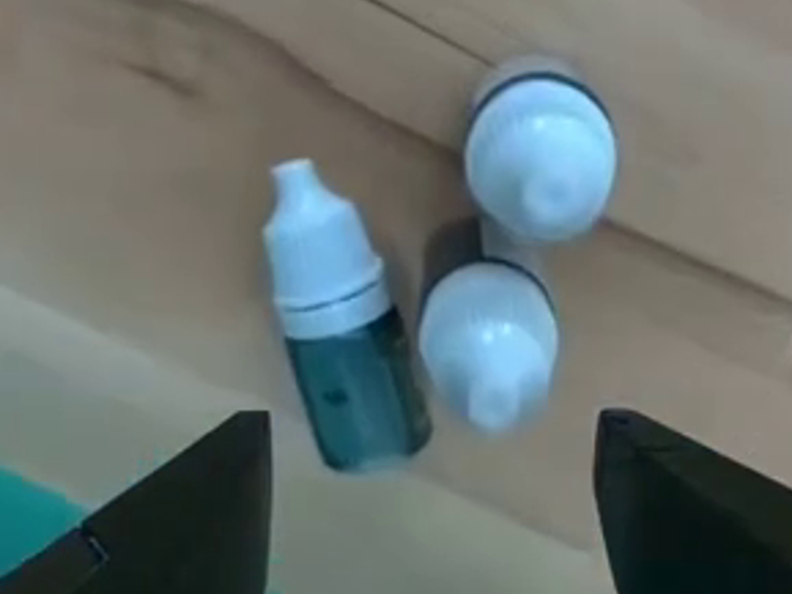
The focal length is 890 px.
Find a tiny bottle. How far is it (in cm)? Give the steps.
Location: (491, 338)
Edges: (420, 327), (557, 327)
Size in pixels = 557 - 420 = 137 px
Physical size: about 1.7 cm
Distance from the camera = focal length * physical size / size in pixels = 890 * 1.7 / 137 = 11.0 cm
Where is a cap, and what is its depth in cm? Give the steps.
Location: (327, 269)
Edges: (302, 161), (339, 332)
Size in pixels = sqrt((339 - 302)^2 + (332 - 161)^2) = 175 px
Physical size: about 2.6 cm
Distance from the camera = focal length * physical size / size in pixels = 890 * 2.6 / 175 = 13.2 cm
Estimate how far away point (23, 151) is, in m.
0.145
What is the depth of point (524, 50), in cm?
13.1
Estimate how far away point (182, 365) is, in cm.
15.5
